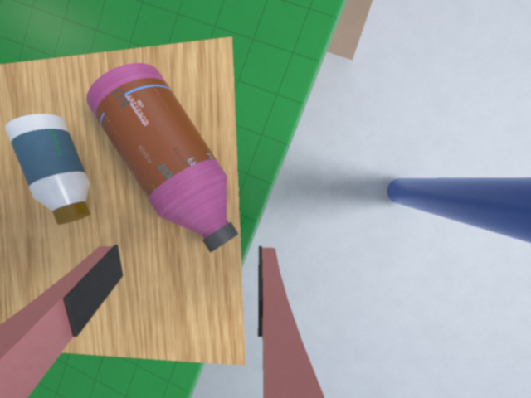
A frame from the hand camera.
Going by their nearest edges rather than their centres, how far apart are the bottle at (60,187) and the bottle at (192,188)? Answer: 51 millimeters
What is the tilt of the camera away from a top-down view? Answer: 10°
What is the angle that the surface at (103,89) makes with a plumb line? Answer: 86°
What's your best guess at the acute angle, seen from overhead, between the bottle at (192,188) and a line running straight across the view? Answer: 56°
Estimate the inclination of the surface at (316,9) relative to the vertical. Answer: 90°
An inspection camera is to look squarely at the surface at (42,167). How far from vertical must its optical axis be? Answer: 23°
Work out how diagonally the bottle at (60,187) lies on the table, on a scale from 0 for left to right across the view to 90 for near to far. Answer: 68°
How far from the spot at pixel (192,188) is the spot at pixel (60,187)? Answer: 143 millimeters
